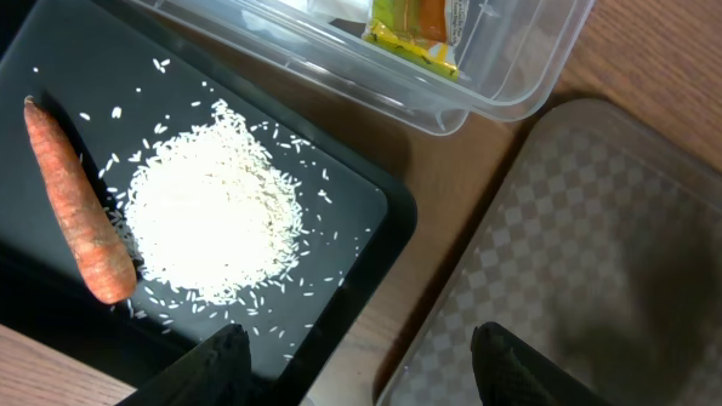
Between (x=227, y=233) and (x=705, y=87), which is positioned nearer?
(x=227, y=233)

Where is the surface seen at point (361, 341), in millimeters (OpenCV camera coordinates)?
(0, 101, 287)

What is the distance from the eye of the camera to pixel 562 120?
0.278 m

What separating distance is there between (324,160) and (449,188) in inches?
3.53

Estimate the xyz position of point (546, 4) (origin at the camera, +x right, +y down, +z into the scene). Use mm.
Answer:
(91, -98, 192)

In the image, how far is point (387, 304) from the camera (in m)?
0.285

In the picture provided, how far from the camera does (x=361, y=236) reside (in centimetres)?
27.3

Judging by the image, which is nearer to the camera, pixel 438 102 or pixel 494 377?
pixel 494 377

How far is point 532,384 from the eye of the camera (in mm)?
66

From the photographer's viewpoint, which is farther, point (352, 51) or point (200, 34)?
point (200, 34)

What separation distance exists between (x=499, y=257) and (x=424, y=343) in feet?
0.275

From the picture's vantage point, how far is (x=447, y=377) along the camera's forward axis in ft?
0.969

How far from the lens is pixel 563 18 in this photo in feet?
0.555

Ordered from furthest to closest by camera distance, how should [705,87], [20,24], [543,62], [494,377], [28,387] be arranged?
[705,87], [28,387], [20,24], [543,62], [494,377]

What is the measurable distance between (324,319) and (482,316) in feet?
0.383

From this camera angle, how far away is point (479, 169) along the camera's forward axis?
0.916ft

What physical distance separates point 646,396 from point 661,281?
9.7 cm

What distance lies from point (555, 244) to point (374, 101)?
6.67 inches

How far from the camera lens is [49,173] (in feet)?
0.743

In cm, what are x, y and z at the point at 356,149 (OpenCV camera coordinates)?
(-0.3, -3.6, 26.6)

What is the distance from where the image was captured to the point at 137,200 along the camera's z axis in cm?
25.1

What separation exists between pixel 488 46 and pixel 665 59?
0.450ft

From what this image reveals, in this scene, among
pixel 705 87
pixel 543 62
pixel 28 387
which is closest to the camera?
pixel 543 62
